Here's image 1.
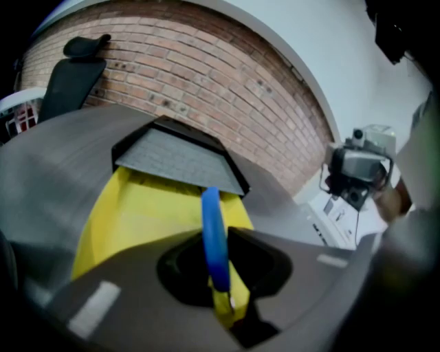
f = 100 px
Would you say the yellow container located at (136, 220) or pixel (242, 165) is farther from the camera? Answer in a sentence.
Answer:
Pixel (242, 165) is further away.
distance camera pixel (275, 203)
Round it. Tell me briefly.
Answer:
38 centimeters from the camera.
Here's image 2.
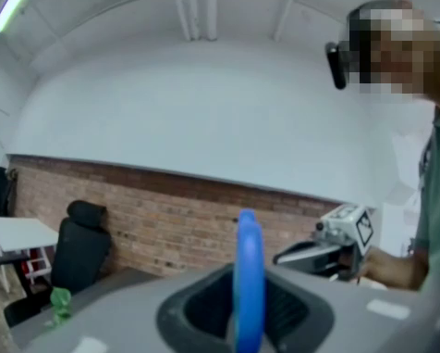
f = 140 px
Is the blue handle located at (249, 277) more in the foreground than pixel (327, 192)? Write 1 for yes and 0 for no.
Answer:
1
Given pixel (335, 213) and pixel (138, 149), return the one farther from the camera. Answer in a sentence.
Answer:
Pixel (138, 149) is the more distant one.
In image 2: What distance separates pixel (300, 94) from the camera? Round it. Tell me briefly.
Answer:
About 89 centimeters from the camera.
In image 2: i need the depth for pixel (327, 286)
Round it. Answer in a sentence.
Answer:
It's about 5 centimeters away.
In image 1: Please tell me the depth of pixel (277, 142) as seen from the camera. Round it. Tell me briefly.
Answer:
65 centimeters from the camera.
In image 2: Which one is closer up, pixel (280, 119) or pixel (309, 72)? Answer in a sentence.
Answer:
It looks like pixel (280, 119) is nearer.
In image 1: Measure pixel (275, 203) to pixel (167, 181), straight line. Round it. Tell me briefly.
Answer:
Around 39 centimeters, point to point.
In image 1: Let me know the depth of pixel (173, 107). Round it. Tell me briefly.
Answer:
Looks like 44 centimeters.
